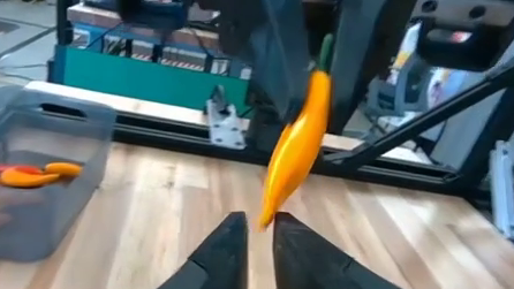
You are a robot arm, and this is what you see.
To line up with the translucent grey basket located at (31, 205), should the gripper slide right or left? Answer in JSON. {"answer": "left"}
Which side is the small orange pepper on compared to the translucent grey basket located at (31, 205) in the image, right or left? Answer in JSON. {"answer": "right"}
To head to the small orange pepper, should the translucent grey basket located at (31, 205) move down or up in the image? Answer in JSON. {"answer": "up"}
hey, quick one: if someone slid the translucent grey basket located at (31, 205) over to the small orange pepper, would it be getting closer to the camera or farther from it? Answer in JSON. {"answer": "closer"}
